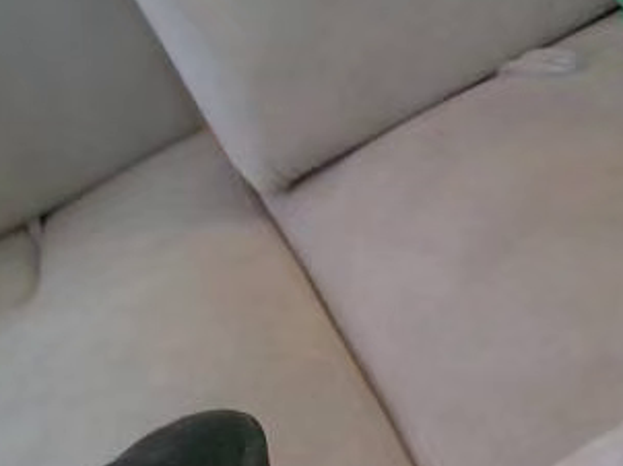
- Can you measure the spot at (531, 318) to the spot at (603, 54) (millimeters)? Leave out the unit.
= 386
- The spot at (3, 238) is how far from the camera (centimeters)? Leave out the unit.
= 114.8
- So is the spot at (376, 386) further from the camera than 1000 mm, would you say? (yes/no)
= No.
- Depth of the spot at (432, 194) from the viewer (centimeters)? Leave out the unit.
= 76.5
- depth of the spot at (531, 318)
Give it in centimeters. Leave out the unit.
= 54.7
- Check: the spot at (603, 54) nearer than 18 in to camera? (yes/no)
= No.
